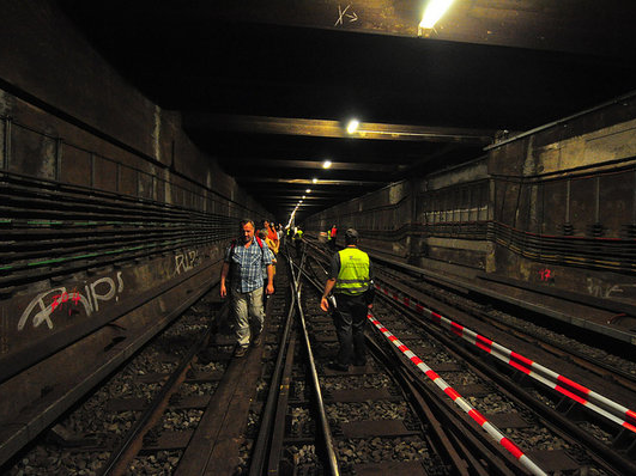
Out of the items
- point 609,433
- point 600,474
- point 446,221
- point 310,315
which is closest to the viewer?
point 600,474

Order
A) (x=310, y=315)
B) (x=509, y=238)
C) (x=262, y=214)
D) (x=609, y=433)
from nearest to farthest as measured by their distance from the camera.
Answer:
(x=609, y=433) → (x=310, y=315) → (x=509, y=238) → (x=262, y=214)

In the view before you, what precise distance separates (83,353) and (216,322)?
7.74ft

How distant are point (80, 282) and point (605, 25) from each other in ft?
31.0

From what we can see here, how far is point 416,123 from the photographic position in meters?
9.79

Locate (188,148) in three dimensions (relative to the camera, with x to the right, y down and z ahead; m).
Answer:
(-4.20, -2.91, 10.38)

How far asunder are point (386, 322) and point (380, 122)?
248 inches

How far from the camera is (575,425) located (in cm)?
313

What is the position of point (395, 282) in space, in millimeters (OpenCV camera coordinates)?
(3143, 1807, 12410)

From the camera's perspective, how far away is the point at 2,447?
8.76 ft

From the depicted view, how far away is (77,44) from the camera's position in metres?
4.72

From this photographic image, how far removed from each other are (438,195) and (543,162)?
6911 mm

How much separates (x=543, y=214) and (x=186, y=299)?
10016 mm

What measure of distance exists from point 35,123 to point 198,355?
12.6ft

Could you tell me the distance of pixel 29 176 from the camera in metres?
3.78

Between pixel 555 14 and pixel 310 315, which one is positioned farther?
pixel 310 315

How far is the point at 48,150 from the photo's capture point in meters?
4.24

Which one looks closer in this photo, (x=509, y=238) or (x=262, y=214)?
(x=509, y=238)

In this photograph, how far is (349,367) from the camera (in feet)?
15.5

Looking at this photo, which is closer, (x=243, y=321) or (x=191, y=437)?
(x=191, y=437)

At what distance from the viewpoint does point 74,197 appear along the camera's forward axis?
4590 millimetres

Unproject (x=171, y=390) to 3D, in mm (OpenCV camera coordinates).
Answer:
(-1831, 1927, 4014)

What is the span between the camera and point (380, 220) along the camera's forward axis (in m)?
24.3
